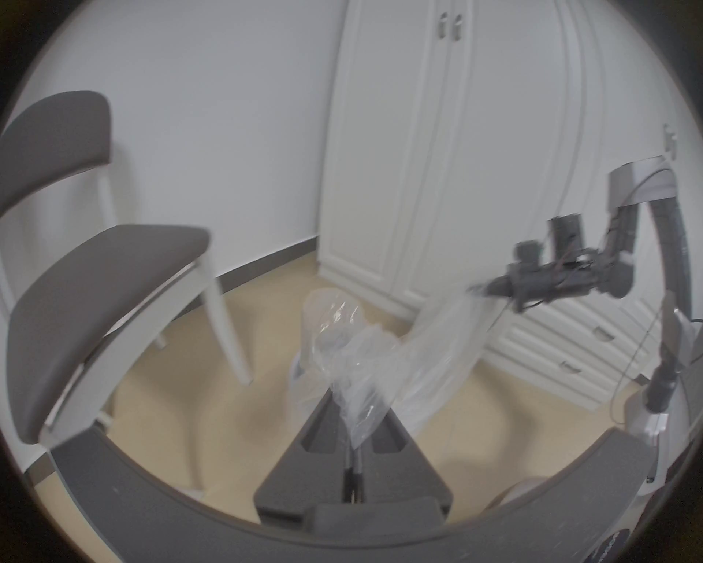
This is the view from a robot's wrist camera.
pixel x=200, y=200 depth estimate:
51.8 cm
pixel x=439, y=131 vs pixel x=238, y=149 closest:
pixel x=439, y=131
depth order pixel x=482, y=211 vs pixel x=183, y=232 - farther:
pixel x=482, y=211
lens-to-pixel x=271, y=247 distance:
89.6 cm
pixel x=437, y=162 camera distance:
46.8 cm
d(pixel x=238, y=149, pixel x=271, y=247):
47.5 cm
